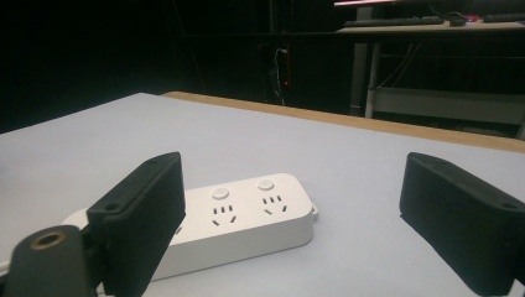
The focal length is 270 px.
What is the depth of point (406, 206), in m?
0.095
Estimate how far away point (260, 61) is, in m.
1.827
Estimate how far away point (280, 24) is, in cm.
209.0
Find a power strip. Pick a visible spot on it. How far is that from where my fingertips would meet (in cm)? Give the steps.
Where the fingertips would meet: at (283, 164), depth ≈ 11.2 cm
Power strip: at (250, 215), depth ≈ 21.7 cm
Ahead = object depth − fingertip depth = 21.7 − 11.2 = 10.5 cm
Right of the fingertips ≈ -1.8 cm
Down from the fingertips ≈ 4.8 cm
Total distance = √(ahead² + right² + down²) = √(10.5² + (-1.8)² + 4.8²) = 11.7 cm
